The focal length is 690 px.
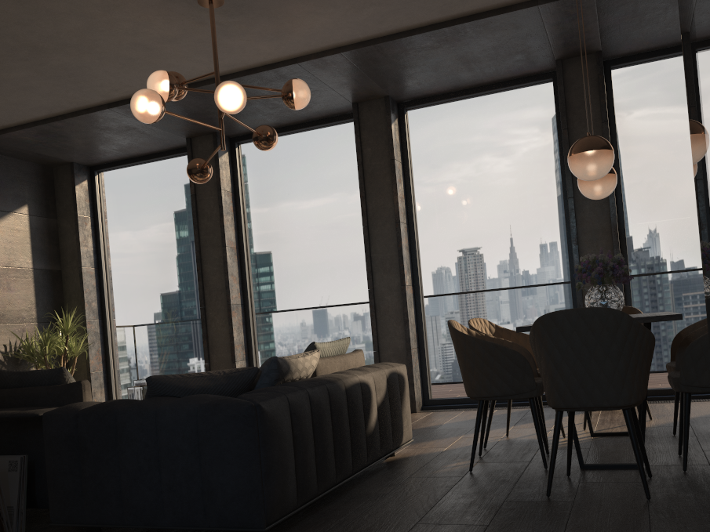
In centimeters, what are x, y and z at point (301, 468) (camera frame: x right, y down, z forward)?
(-23, 88, 295)

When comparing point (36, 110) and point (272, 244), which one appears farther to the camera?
point (272, 244)

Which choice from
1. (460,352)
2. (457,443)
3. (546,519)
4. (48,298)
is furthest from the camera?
(48,298)

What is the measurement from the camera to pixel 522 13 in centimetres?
516

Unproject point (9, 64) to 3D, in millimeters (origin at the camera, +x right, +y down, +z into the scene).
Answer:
(-2620, -1519, 5458)

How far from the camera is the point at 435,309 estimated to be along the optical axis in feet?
22.0

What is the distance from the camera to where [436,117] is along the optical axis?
6.80 metres

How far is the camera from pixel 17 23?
4.83 metres

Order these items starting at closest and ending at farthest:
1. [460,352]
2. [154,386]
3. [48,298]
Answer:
[154,386] → [460,352] → [48,298]

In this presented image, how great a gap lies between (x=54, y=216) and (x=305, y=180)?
309 cm

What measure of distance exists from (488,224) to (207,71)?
2.83 meters

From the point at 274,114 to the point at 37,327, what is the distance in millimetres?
3544

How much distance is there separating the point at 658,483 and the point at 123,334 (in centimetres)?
645

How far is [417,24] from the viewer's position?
5.32m

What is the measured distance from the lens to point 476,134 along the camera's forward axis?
6.65m

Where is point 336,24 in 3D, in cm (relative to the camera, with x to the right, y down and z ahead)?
(-13, -175, 521)

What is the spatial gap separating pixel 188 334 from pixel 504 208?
12.2ft

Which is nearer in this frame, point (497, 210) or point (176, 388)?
point (176, 388)

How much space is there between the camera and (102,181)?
27.2 feet

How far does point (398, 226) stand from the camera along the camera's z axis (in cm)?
657

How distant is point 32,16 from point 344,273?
11.6 ft

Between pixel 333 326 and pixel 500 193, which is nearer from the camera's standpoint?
pixel 500 193

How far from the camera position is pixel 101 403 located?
10.0 ft
